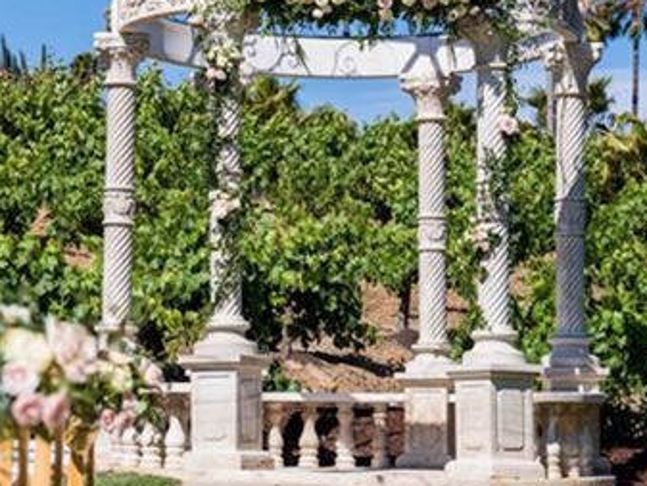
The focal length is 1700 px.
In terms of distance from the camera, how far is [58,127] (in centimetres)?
3620

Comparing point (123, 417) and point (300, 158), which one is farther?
point (300, 158)

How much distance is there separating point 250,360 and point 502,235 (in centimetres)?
234

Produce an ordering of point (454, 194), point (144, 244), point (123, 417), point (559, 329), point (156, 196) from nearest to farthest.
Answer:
point (123, 417) < point (559, 329) < point (144, 244) < point (156, 196) < point (454, 194)

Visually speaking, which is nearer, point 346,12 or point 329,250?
point 346,12

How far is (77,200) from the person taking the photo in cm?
2721

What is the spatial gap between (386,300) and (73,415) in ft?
122

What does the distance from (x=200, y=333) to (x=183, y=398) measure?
2.99 meters

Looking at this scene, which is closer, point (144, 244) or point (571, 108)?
point (571, 108)

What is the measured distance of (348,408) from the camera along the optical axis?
1560 centimetres

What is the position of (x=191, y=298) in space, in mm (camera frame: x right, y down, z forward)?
(-1540, 650, 19821)

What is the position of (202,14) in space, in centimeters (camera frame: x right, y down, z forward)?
(-98, -185, 1379)

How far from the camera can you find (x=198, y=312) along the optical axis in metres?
19.6

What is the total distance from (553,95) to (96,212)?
14310mm

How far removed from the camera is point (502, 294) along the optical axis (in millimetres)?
14393

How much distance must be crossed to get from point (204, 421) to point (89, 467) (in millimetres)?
7284

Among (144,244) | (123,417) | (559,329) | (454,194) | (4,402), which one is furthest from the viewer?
(454,194)

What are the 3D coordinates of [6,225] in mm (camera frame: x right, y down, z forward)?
(-5077, -278, 27048)

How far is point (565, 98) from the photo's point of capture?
49.8ft

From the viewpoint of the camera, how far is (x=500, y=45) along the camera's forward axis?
14318 millimetres

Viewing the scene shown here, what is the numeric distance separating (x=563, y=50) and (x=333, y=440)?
5428mm

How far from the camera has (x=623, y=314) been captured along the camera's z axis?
17.9m

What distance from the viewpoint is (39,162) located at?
97.3ft
